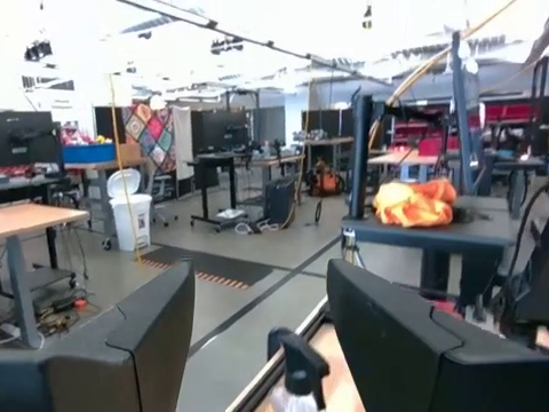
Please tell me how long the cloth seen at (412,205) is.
9.6 in.

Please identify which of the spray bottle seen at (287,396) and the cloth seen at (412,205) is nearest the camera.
The spray bottle.

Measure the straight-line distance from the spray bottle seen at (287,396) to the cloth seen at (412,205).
34.3 in.

